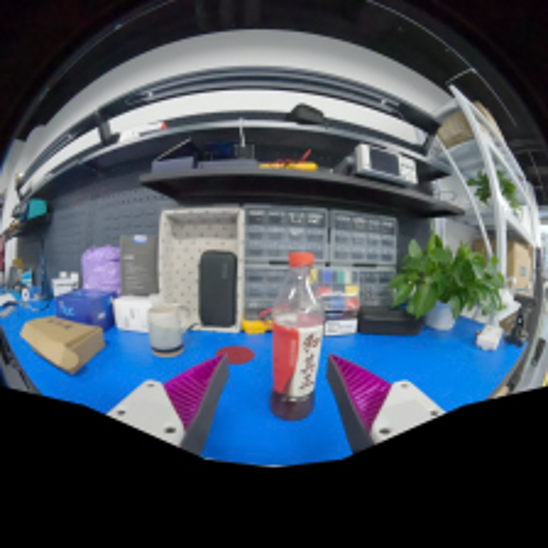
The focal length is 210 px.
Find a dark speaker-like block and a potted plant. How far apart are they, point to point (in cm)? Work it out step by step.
Dark speaker-like block: at (218, 287), depth ≈ 57.8 cm
Potted plant: at (448, 277), depth ≈ 48.8 cm
Difference across the image ≈ 68.6 cm
Depth difference = 57.8 − 48.8 = 9.0 cm
Distance = √(difference across the image² + depth difference²) = √(68.6² + 9.0²) = 69.2 cm
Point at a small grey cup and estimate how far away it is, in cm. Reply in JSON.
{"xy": [167, 329], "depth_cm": 39.0}
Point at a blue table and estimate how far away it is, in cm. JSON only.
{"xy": [417, 363], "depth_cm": 37.8}
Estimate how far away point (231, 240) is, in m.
0.640
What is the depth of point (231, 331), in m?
0.592
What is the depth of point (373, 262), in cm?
70.4
